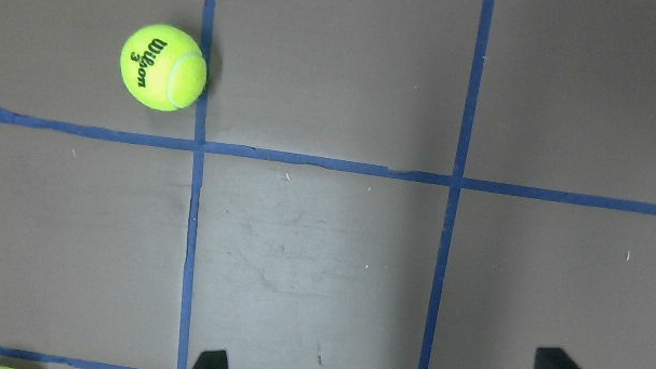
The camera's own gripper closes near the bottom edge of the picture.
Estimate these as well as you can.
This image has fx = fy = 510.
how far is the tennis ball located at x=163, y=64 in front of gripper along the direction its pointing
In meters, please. 0.258m
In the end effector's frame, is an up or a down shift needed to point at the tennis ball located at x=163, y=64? up
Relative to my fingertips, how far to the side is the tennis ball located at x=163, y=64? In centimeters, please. left 15.7cm
